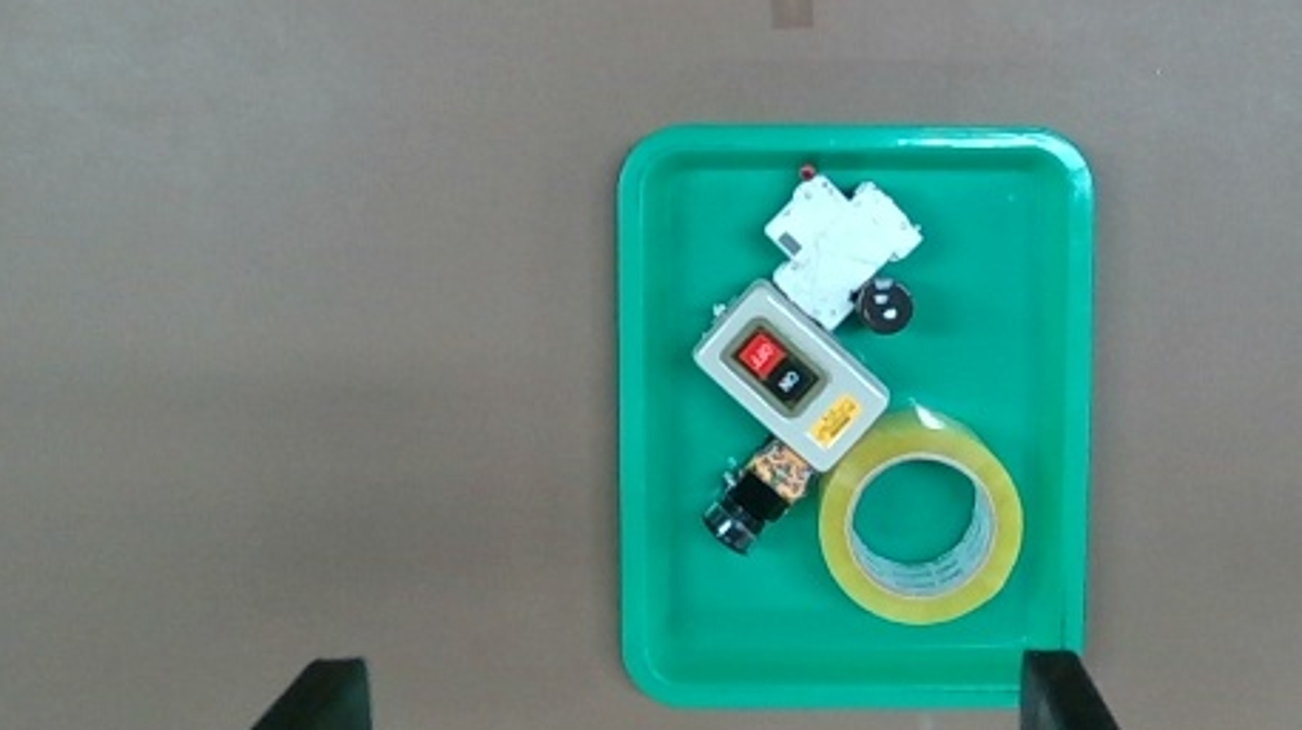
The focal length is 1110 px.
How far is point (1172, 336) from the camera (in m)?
0.644
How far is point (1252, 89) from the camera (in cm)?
63.3
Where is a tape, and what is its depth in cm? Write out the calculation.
Pixel: (948, 586)
Edge pixels: (849, 452), (992, 594)
Apparent size = √((992 − 849)² + (594 − 452)²) = 202 px
Actual size ≈ 11.3 cm
Distance = focal length × actual size / apparent size = 1110 × 11.3 / 202 = 62.1 cm
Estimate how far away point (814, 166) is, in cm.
62.7
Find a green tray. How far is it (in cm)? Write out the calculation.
Pixel: (726, 629)
Edge pixels: (857, 126), (857, 705)
Apparent size = 705 − 126 = 579 px
Actual size ≈ 33.2 cm
Distance = focal length × actual size / apparent size = 1110 × 33.2 / 579 = 63.6 cm
